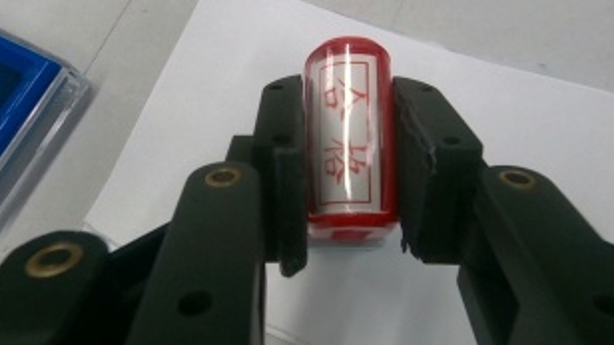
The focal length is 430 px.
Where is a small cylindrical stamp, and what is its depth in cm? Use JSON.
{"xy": [347, 142], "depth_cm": 10.0}
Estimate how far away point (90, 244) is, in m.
0.065
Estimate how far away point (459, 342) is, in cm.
12.7
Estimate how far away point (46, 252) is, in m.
0.063
